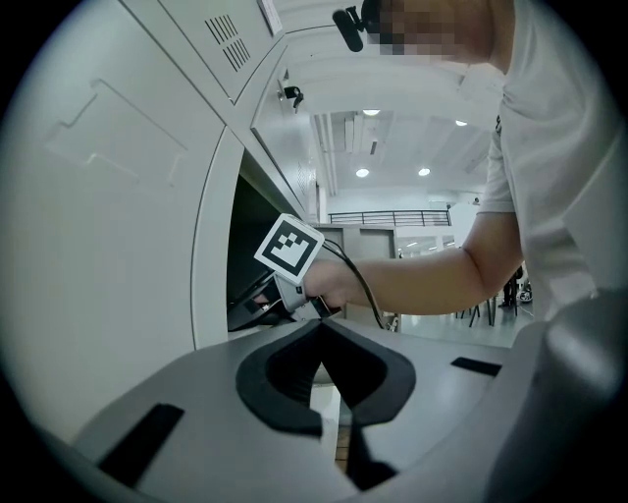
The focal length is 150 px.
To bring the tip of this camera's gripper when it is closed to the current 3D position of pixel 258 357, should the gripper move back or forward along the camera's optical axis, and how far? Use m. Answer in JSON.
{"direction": "back", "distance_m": 0.053}

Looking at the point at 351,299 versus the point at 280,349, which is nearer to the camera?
the point at 280,349

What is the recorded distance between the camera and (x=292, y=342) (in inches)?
2.85

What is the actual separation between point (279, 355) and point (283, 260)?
131 mm

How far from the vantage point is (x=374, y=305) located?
0.191 meters

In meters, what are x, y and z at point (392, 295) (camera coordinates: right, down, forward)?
(0.107, 0.063, 0.187)

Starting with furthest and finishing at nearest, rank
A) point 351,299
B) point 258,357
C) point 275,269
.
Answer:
point 351,299 → point 275,269 → point 258,357

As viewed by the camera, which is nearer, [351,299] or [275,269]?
[275,269]

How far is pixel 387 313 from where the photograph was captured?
34.3 centimetres

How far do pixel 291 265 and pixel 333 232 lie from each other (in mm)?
197

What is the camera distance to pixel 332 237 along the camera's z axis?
1.170 feet

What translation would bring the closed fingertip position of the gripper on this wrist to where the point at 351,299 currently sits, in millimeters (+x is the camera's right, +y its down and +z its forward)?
(47, 22, 105)

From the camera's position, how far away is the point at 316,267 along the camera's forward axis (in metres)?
0.206

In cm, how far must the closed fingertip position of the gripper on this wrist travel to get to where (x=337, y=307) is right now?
12.5

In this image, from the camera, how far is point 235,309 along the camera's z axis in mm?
194

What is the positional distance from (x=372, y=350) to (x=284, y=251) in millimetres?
150

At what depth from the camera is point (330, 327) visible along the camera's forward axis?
0.090 m

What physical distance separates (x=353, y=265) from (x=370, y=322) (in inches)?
8.56

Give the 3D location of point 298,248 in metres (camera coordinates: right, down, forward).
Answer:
(-0.022, -0.002, 0.189)

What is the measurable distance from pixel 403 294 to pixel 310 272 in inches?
5.22

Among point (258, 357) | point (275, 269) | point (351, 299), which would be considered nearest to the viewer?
point (258, 357)

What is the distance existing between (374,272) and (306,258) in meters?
0.097

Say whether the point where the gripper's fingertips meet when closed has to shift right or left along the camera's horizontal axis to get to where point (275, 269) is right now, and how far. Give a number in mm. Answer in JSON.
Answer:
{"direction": "left", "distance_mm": 59}

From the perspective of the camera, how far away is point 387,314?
34.3 cm

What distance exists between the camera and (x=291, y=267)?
0.185m

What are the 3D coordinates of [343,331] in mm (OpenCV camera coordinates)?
(17, 50, 82)
